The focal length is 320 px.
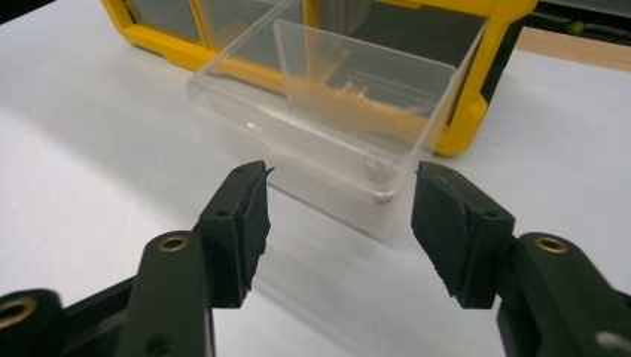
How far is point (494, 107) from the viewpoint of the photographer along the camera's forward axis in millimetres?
284

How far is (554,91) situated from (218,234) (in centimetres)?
33.9

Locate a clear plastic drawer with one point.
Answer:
(335,127)

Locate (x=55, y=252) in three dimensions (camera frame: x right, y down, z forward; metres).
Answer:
(-0.177, 0.051, 0.219)

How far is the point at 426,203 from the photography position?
0.096 metres

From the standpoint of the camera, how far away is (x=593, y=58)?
339 mm

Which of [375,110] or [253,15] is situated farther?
[253,15]

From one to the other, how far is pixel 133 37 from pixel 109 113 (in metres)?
0.107

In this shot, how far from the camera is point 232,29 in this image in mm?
288

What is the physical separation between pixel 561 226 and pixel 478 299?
0.181 meters

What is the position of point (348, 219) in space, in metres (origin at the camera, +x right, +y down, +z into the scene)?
(0.023, 0.028, 0.220)

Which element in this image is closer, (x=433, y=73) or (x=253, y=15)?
(x=433, y=73)

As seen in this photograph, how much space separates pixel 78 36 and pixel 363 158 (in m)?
0.453

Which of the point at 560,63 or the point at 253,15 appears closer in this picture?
the point at 253,15

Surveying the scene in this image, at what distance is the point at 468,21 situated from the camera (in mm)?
190

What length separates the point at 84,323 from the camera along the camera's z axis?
6.3cm

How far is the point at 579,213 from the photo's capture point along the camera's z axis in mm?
217

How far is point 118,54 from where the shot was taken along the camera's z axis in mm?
373
